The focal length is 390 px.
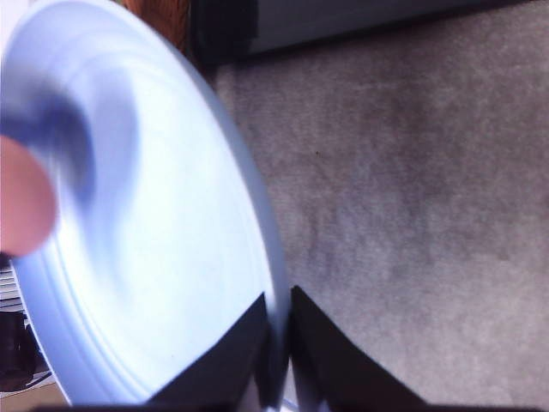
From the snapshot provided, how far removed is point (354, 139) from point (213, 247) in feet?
0.348

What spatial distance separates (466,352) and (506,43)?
0.130 metres

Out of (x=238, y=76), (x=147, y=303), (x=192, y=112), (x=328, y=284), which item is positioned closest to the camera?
(x=192, y=112)

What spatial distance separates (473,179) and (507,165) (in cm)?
1.4

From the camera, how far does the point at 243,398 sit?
66 mm

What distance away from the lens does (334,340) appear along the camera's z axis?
0.286ft

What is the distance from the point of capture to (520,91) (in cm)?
15.2

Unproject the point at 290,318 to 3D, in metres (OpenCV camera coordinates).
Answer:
(0.002, 0.030, 0.102)

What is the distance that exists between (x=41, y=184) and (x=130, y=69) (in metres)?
0.094

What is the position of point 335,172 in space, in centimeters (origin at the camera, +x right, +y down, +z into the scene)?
(3.0, -1.9, 21.7)

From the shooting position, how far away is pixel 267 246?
9.2 centimetres

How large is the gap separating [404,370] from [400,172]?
0.317 ft

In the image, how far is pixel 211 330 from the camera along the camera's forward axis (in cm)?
14.6

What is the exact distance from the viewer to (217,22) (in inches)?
11.38

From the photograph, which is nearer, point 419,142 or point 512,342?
point 512,342

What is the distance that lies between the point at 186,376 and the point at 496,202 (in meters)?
0.140

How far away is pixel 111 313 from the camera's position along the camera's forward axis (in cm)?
19.6

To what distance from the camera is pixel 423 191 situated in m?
0.181

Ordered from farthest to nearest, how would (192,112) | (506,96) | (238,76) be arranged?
1. (238,76)
2. (506,96)
3. (192,112)

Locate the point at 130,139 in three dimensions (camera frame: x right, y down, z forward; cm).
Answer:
(-6.1, -2.7, 15.8)

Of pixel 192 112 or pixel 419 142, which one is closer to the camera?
pixel 192 112

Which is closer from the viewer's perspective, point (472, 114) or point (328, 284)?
point (472, 114)

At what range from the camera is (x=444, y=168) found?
0.571ft
